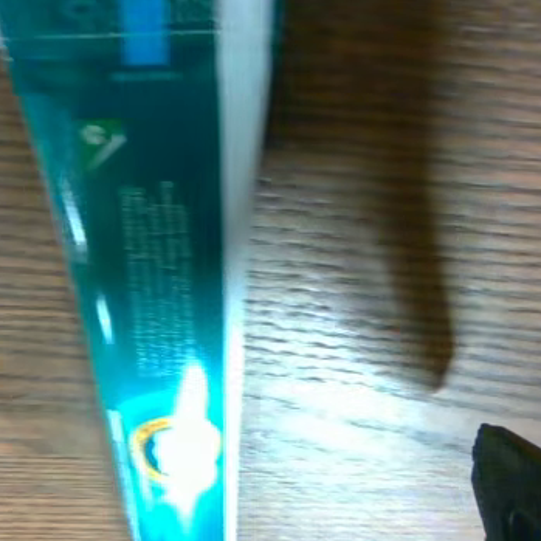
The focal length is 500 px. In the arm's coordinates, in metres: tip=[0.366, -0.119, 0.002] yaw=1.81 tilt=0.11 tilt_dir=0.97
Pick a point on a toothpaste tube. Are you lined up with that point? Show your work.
Toothpaste tube: at (140, 72)
Spot straight below the gripper: (205, 459)
Offset right in the image ≈ -0.008 m
Offset up in the image ≈ 0.068 m
Image right, in the arm's axes = (cos(yaw), sin(yaw)) = (cos(1.81), sin(1.81)) = (-0.237, 0.972)
Image up, in the arm's axes = (-sin(yaw), cos(yaw)) = (-0.972, -0.237)
Move = offset right × image right + offset up × image up = -0.008 × (-0.237, 0.972) + 0.068 × (-0.972, -0.237) = (-0.064, -0.024) m
New position = tip + move = (0.366, -0.119) + (-0.064, -0.024) = (0.302, -0.143) m
Distance to move = √((-0.064)² + (-0.024)²) = 0.068 m
Lined up (within 0.02 m)? 0.068 ≥ 0.02, so no
